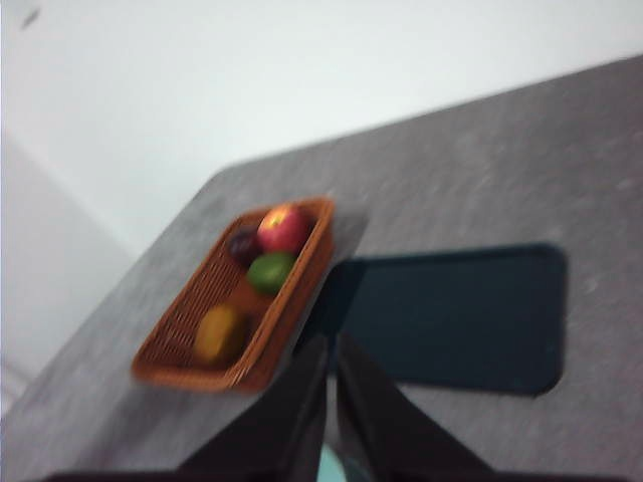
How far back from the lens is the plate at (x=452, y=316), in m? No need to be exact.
About 0.44 metres.
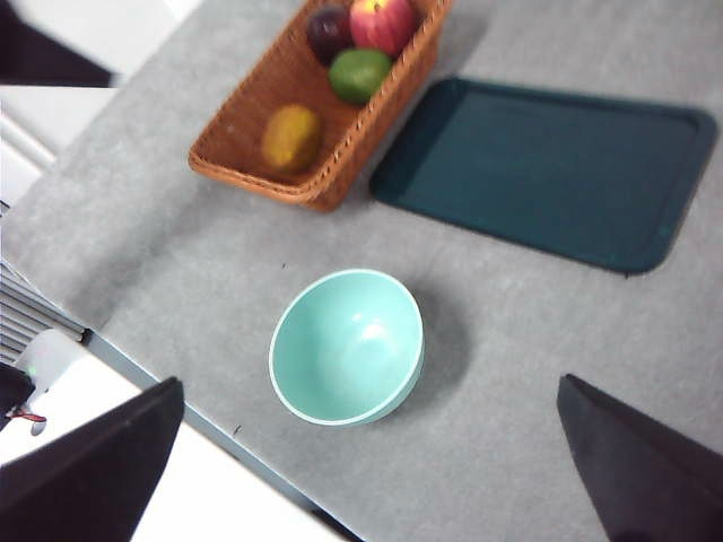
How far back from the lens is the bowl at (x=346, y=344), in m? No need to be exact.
About 0.42 metres.
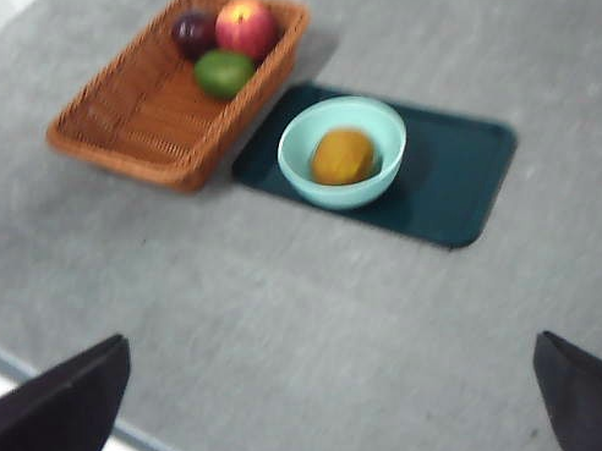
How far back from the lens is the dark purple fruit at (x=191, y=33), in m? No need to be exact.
About 0.65 metres.
